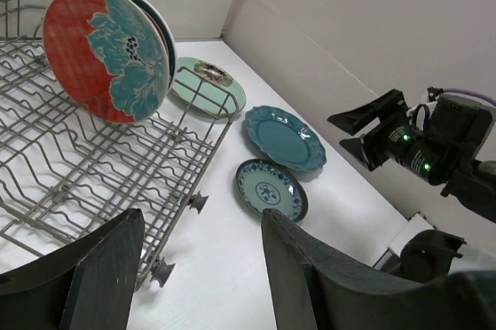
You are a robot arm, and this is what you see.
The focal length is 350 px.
Prompt: Give me the fingertip distance to the rack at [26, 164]. Give it in inches. Just the number.
Response: 17

